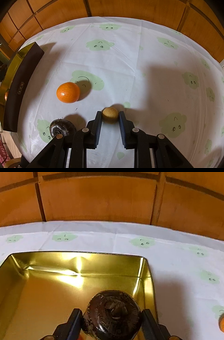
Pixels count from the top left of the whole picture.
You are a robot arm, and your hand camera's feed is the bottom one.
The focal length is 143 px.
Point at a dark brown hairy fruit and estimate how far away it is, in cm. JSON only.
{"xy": [111, 318], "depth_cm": 10.0}
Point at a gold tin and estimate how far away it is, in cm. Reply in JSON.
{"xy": [74, 260], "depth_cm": 24.9}
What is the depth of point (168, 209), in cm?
38.7
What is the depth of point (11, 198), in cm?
38.8
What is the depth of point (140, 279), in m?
0.25
